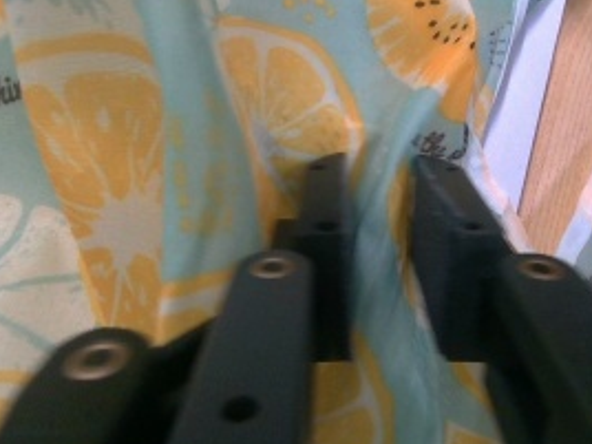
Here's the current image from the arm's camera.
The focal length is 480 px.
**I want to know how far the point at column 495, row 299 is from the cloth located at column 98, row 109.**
~8.7 cm.

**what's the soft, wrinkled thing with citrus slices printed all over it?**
a piece of printed cloth

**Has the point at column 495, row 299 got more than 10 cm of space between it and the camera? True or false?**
False.

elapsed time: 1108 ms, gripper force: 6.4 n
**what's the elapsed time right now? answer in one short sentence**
the elapsed time is 1108 ms.

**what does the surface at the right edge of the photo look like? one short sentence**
it looks like light brown wood with a visible grain.

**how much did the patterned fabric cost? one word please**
unknown

